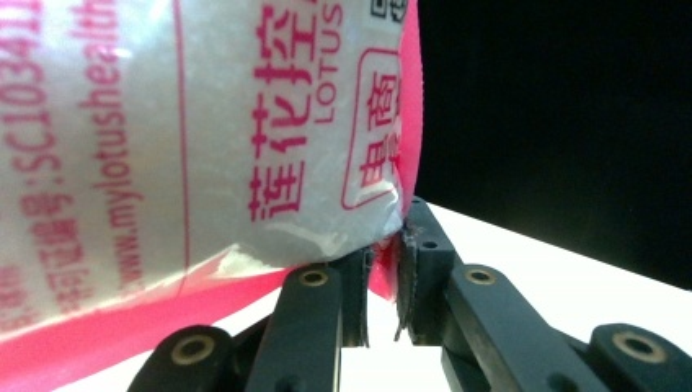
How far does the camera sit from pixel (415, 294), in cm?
8.1 cm.

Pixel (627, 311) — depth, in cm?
22.7 cm.

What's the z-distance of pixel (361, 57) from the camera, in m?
0.064 m.

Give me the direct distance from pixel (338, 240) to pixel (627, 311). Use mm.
245 mm.

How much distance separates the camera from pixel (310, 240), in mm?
75 mm.

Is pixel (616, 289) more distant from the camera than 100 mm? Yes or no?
Yes.

